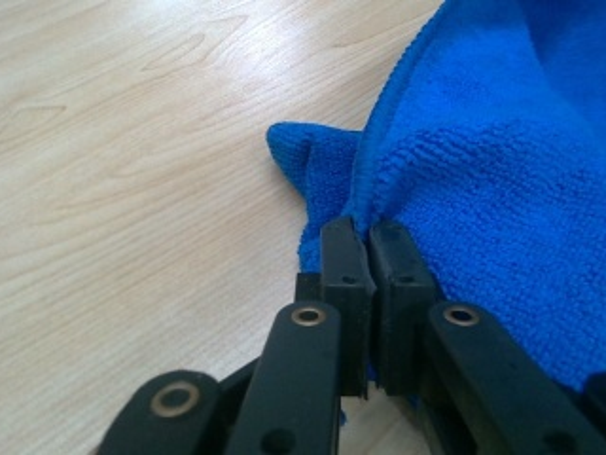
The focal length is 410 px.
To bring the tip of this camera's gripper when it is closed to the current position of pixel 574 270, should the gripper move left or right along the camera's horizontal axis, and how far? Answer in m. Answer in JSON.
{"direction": "right", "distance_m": 0.044}

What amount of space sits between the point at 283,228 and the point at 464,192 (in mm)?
70

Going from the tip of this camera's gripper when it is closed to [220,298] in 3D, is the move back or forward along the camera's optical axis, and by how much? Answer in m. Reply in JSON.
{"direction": "forward", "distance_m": 0.022}

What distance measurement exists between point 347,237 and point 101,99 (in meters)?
0.15

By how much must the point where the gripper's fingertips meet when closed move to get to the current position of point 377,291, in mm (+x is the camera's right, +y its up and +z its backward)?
(1, -6, 29)

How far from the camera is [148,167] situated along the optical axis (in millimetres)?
164

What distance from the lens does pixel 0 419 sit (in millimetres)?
119

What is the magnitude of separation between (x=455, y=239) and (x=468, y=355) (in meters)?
0.04

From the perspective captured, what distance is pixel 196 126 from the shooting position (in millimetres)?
175

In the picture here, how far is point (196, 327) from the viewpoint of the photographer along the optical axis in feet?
0.43

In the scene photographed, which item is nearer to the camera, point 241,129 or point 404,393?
point 404,393

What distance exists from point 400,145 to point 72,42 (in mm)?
190

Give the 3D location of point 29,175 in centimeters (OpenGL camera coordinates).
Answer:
(-10.7, 2.0, -16.5)

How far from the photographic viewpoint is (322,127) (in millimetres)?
142

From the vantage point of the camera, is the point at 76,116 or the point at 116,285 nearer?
the point at 116,285

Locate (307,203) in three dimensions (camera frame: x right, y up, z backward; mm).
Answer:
(2, 8, -132)

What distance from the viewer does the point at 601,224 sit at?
8.8 centimetres

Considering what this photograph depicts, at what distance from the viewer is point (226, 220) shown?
0.15 meters

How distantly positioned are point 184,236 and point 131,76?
93mm

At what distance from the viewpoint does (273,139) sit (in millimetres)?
151

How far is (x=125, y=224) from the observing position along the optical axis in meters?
0.15

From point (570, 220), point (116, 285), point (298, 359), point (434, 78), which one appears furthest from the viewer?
point (116, 285)

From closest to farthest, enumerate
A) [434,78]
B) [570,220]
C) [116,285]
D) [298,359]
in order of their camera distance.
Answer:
[298,359], [570,220], [434,78], [116,285]

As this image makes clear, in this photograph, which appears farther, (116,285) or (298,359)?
(116,285)

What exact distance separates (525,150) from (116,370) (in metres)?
0.13

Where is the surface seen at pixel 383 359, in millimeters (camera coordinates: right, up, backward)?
(16, -25, -79)

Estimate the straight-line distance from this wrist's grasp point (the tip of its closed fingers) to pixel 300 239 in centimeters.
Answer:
3.3
